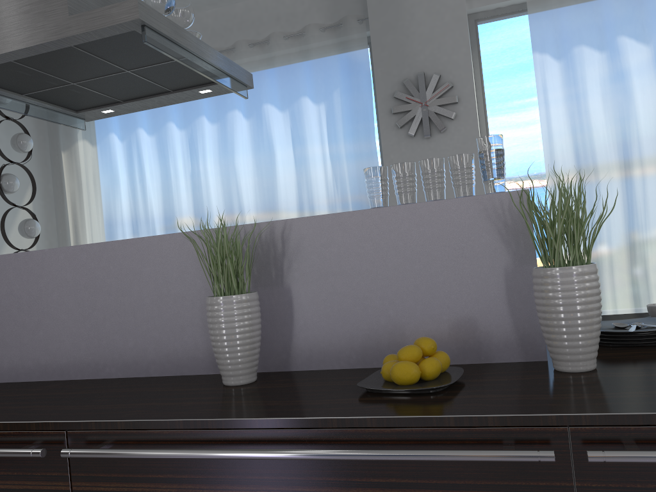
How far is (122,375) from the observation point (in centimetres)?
185

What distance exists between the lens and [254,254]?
170 cm

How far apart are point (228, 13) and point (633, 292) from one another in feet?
13.2

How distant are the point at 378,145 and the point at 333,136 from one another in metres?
0.40

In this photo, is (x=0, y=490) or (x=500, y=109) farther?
(x=500, y=109)

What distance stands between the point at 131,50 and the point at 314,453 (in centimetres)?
173

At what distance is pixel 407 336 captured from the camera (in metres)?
1.57

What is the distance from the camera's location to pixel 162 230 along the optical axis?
5139mm

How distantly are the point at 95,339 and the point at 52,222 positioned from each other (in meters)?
4.22

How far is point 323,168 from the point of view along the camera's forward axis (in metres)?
4.70

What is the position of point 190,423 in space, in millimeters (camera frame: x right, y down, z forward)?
(-299, 387, 1237)

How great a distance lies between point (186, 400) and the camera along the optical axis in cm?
142

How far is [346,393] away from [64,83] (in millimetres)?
1942

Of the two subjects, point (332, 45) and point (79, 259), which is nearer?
point (79, 259)

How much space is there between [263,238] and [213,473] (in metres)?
0.70

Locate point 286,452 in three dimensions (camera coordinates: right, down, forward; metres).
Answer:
(-0.08, 0.41, 1.12)

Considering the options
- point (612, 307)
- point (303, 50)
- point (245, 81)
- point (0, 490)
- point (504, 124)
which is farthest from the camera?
point (303, 50)

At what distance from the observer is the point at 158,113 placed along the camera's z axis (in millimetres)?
5183

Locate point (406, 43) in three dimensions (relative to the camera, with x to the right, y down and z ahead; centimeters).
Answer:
(61, -158, 444)

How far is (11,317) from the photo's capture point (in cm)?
198

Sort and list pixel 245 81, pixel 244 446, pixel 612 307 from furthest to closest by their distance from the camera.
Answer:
pixel 612 307 > pixel 245 81 > pixel 244 446

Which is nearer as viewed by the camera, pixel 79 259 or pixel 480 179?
pixel 79 259

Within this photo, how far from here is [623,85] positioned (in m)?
4.07
